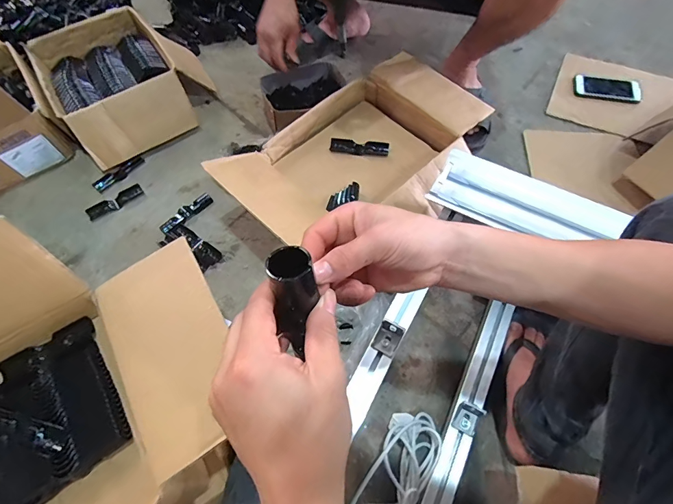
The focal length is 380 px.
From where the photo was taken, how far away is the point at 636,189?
83.5 centimetres

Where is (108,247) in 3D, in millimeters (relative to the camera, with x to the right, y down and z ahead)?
(-510, -10, 858)

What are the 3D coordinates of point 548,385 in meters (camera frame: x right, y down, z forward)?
(0.290, 0.183, 0.525)

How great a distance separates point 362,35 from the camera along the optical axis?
1149mm

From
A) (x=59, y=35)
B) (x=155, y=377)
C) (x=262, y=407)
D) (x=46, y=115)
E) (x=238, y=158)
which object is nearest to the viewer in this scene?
(x=262, y=407)

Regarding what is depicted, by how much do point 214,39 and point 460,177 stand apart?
0.984 meters

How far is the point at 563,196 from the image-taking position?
2.051ft

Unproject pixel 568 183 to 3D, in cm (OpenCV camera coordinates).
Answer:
(55.3, -16.3, 91.4)

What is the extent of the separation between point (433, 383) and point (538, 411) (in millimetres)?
191

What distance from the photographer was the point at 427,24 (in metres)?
1.220

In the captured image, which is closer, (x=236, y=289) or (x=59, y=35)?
(x=236, y=289)

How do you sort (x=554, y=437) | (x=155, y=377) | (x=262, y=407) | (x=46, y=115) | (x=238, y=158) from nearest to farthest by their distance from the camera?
(x=262, y=407)
(x=155, y=377)
(x=554, y=437)
(x=238, y=158)
(x=46, y=115)

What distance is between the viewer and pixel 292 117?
910mm

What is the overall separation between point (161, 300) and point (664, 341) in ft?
1.671

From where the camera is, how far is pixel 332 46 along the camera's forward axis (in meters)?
1.135

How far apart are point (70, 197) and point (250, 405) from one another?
95.0 centimetres

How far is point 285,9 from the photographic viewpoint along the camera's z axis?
809 millimetres

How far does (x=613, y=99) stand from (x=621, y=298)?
38.18 inches

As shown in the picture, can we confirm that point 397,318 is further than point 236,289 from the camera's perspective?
No

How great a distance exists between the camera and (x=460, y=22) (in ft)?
3.784

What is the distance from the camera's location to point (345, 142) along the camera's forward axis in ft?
2.837

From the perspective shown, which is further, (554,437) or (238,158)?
(238,158)

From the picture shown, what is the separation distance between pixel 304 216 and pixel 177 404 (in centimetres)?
37.5
